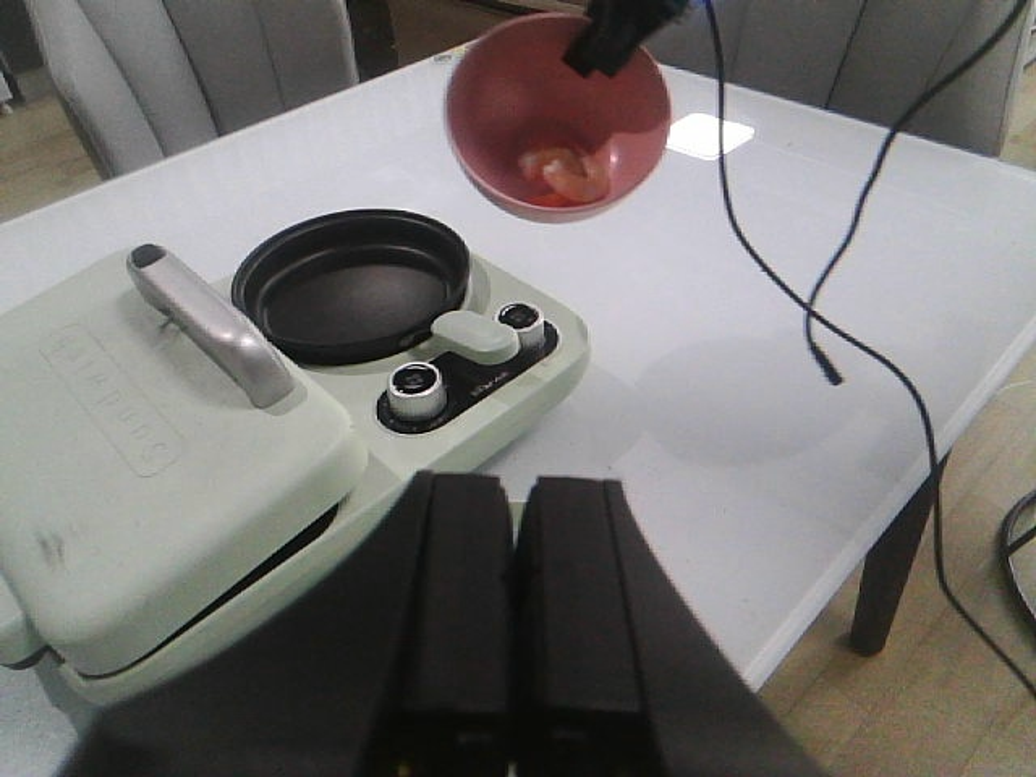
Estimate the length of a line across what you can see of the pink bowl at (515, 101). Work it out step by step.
Physical size ≈ 12.0 cm
Edges: (459, 66), (649, 170)
Apparent size = √((649 - 459)² + (170 - 66)²) = 217 px
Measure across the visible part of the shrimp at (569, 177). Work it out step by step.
Physical size ≈ 4.8 cm
Edges: (525, 177), (607, 177)
Apparent size = 607 - 525 = 82 px
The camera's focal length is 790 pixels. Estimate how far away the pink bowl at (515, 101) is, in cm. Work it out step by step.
Depth = focal length · physical size / apparent size = 790 · 12.0 / 217 = 43.7 cm
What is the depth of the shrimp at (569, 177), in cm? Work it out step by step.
Depth = focal length · physical size / apparent size = 790 · 4.8 / 82 = 46.2 cm
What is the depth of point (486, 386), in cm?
48.9
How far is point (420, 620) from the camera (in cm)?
8.1
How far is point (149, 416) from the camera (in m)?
0.41
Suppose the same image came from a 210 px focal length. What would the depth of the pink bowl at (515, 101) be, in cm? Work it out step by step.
Depth = focal length · physical size / apparent size = 210 · 12.0 / 217 = 11.6 cm
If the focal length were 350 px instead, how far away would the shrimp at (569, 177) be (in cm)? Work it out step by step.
Depth = focal length · physical size / apparent size = 350 · 4.8 / 82 = 20.5 cm
